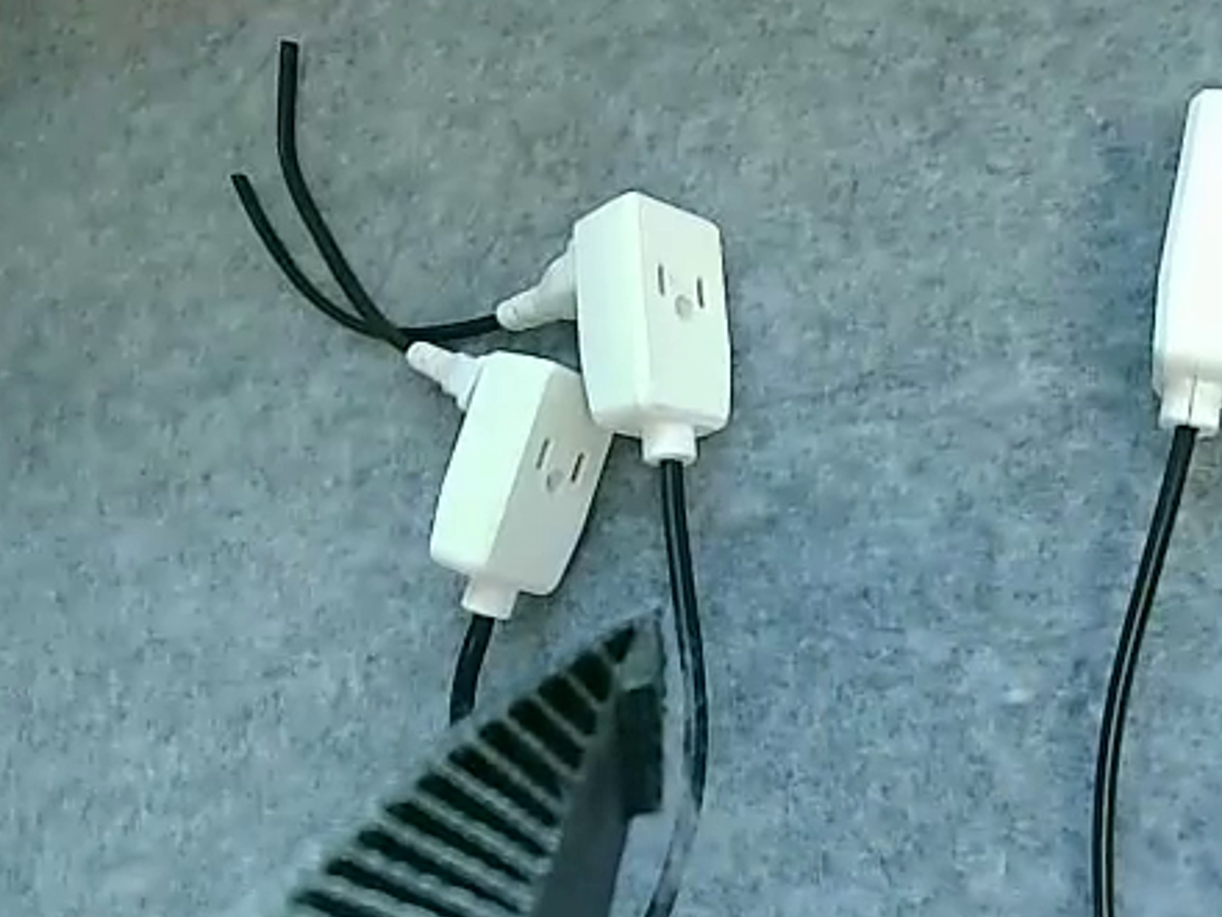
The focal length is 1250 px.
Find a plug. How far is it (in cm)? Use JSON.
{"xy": [531, 451], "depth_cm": 27.6}
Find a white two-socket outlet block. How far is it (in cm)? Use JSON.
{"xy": [654, 334], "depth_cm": 27.6}
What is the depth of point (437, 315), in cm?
37.1
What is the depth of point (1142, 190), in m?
0.272
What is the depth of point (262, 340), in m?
0.414
